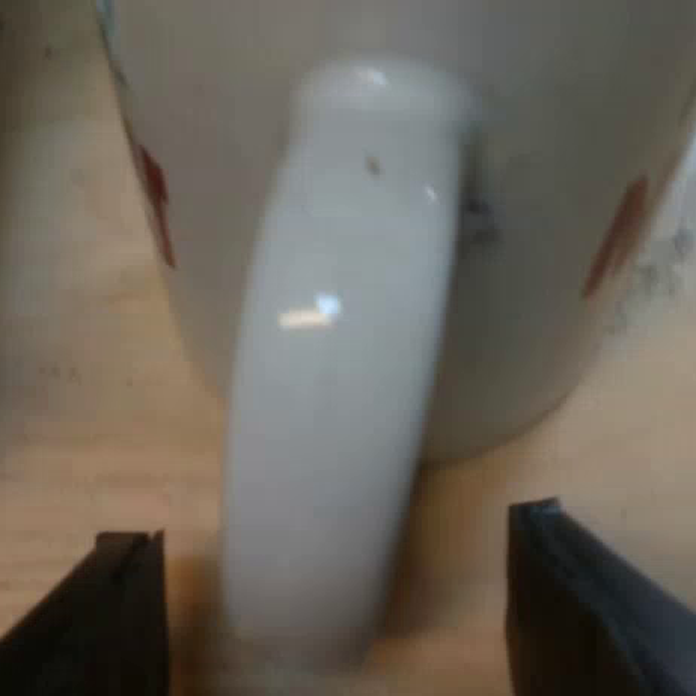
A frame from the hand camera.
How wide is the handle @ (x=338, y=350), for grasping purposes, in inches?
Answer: Around 0.6 inches
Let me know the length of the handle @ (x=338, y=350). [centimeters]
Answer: Around 5.5 centimeters
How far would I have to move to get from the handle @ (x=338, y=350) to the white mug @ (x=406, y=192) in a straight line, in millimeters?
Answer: Around 16 millimeters
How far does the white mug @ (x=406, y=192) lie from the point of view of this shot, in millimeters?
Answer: Around 79 millimeters
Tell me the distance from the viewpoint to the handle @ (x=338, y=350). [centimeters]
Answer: Around 7.3 centimeters
